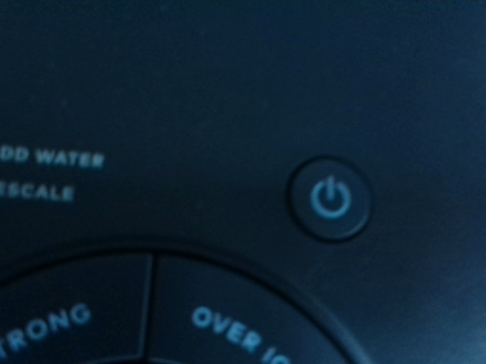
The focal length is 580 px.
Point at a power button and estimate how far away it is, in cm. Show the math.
Position in the image: (331, 201)
Edge pixels: (291, 200), (371, 200)
Span in pixels = 371 − 291 = 80 px
True span ≈ 1.2 cm
Distance = focal length × true span / span in pixels = 580 × 1.2 / 80 = 8.7 cm
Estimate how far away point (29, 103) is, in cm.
7.8
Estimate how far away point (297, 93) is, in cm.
8.6
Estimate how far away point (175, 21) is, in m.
0.09
